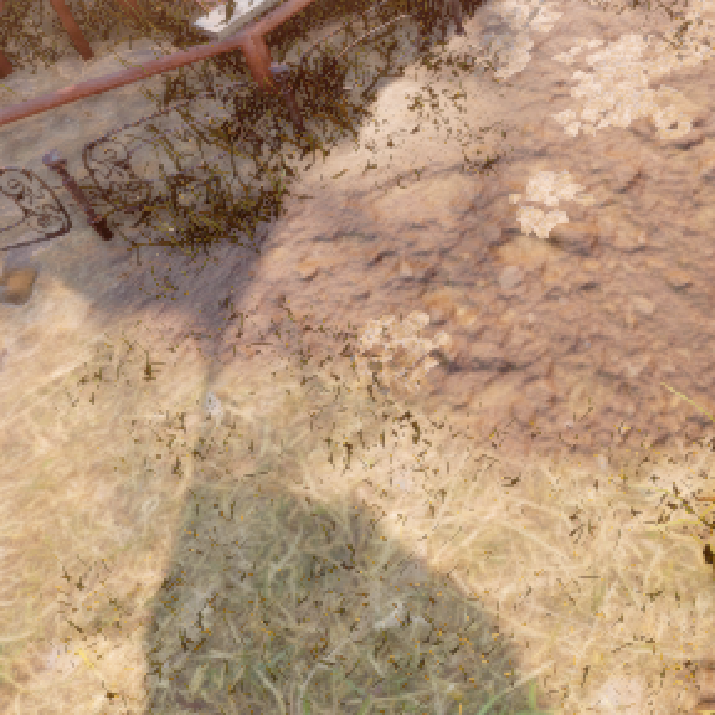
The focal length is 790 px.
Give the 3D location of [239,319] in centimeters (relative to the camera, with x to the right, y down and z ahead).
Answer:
(-85, -31, 616)

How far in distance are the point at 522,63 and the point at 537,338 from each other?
3.18 m

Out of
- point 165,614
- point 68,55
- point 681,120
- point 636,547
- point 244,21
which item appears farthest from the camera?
point 68,55

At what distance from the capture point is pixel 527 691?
165 inches

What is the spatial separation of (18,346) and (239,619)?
336cm

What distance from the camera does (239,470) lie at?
17.8 feet

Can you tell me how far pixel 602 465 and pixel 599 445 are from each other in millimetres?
135

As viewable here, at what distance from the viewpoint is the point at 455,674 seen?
433 cm

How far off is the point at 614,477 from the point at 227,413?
2649 mm

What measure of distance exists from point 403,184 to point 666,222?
2.19 metres

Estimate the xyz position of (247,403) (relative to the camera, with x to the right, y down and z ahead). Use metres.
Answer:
(-0.73, 0.30, 5.70)

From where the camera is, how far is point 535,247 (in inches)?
232

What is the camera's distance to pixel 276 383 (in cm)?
576

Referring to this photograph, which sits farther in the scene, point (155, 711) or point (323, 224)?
point (323, 224)

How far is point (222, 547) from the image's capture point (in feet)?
16.8

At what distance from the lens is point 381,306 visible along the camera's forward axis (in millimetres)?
6001

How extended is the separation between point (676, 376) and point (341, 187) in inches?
128

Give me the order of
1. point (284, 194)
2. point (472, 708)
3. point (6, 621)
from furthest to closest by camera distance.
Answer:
1. point (284, 194)
2. point (6, 621)
3. point (472, 708)

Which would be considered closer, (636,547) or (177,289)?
(636,547)

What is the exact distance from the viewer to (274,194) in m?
6.67

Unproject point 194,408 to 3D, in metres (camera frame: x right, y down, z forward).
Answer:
(-1.09, 0.34, 5.77)

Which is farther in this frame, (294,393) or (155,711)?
(294,393)

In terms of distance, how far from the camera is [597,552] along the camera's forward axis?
15.2 feet
